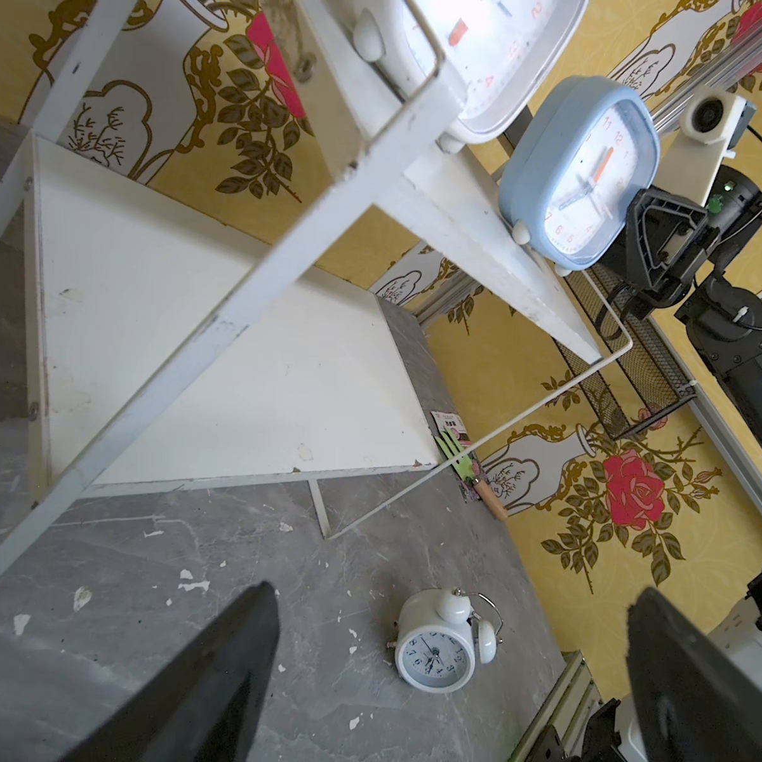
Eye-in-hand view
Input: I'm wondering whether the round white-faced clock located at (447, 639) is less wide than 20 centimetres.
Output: Yes.
